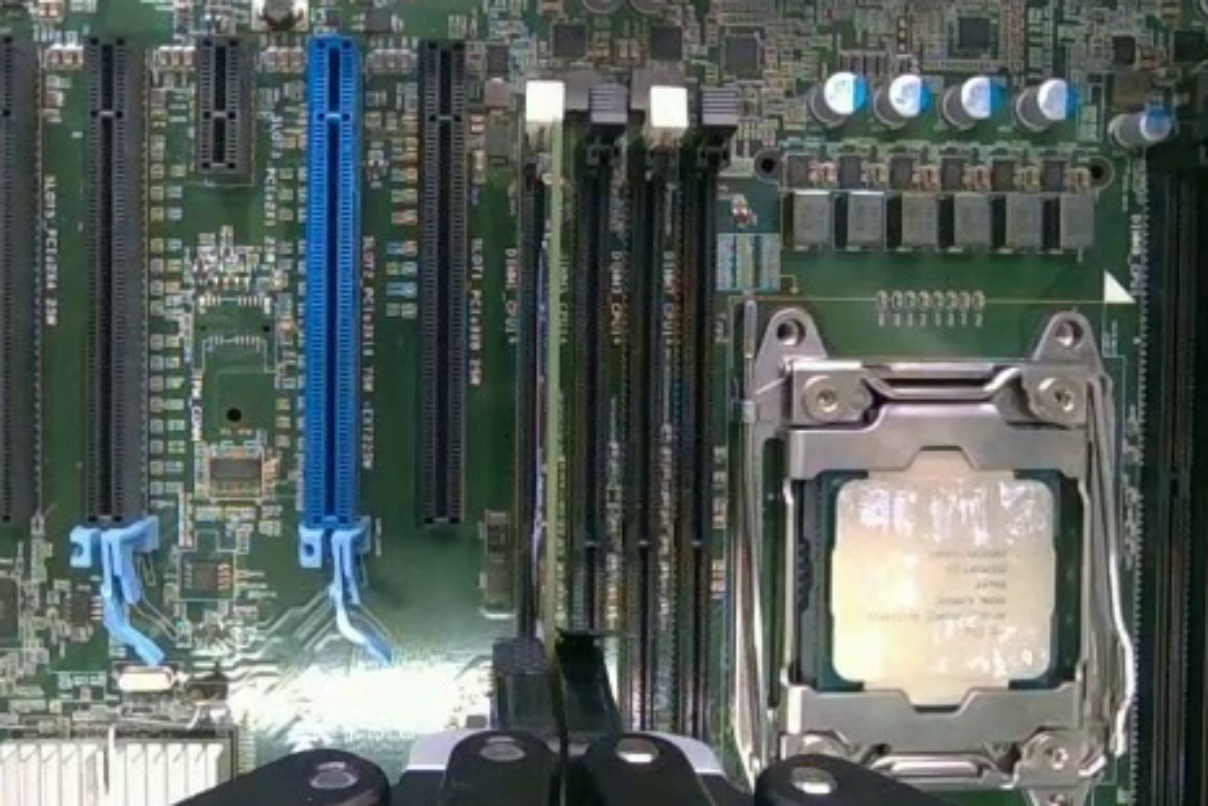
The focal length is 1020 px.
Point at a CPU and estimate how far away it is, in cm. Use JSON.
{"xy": [947, 584], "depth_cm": 19.4}
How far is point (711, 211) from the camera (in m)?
0.196
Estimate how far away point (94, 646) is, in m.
0.195
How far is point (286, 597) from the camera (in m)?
0.196
